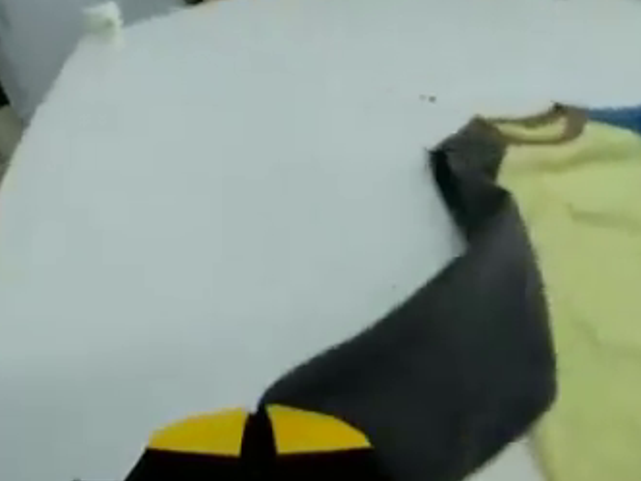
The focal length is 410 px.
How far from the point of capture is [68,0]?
166.1cm

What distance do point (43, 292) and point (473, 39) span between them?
24.13 inches

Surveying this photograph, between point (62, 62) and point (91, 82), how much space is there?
192.0 centimetres

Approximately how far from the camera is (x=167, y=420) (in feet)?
0.659

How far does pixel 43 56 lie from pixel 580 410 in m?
2.589

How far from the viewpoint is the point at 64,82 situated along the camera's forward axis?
0.545 meters

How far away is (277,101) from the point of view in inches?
16.49

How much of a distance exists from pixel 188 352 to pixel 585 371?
0.790 feet

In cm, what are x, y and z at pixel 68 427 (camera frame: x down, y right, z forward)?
(11.5, -14.5, 19.3)

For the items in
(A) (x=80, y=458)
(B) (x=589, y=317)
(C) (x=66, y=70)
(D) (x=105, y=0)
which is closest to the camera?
(A) (x=80, y=458)

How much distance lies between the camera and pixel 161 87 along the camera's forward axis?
473 millimetres

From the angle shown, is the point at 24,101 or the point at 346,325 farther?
the point at 24,101

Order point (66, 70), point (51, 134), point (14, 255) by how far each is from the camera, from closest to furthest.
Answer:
point (14, 255) → point (51, 134) → point (66, 70)

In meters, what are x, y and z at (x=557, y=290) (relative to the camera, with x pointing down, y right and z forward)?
(0.033, 0.156, 0.235)

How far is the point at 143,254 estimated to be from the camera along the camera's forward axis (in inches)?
11.18

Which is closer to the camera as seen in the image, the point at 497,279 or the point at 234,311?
the point at 497,279

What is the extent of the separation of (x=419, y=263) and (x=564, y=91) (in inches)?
13.57

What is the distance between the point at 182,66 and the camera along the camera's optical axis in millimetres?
511

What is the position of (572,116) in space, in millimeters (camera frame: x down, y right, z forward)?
(-128, 281, 373)

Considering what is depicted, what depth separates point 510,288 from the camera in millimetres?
189

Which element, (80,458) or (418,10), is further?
(418,10)

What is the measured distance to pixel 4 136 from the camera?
1792mm

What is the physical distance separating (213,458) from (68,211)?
1.072 ft
